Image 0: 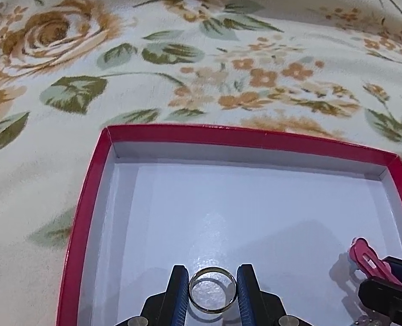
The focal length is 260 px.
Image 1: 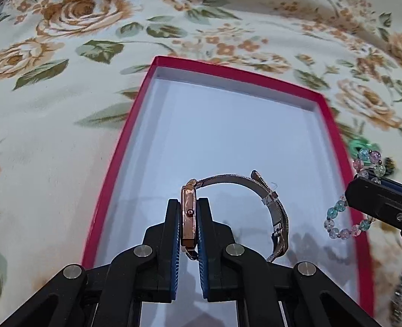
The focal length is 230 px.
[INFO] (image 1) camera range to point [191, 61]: 24.1 cm
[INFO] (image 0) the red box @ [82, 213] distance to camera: 12.2 cm
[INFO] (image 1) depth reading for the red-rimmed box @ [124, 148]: 17.6 cm
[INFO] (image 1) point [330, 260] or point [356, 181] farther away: Point [330, 260]
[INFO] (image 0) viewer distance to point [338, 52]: 30.2 cm
